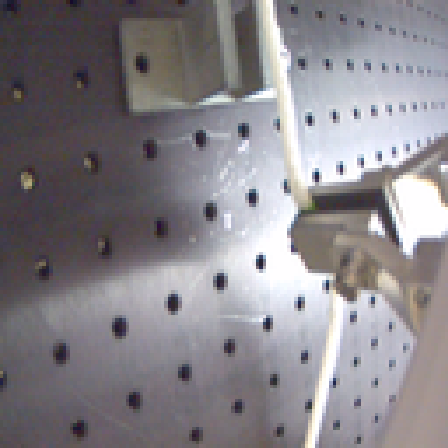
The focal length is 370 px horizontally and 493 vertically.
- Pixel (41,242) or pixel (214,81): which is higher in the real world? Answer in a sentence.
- Of pixel (41,242) and pixel (214,81), pixel (214,81) is higher.
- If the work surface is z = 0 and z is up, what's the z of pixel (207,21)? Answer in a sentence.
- Pixel (207,21) is 22 mm above the work surface.
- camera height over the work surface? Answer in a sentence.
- The camera is 133 mm above the work surface.
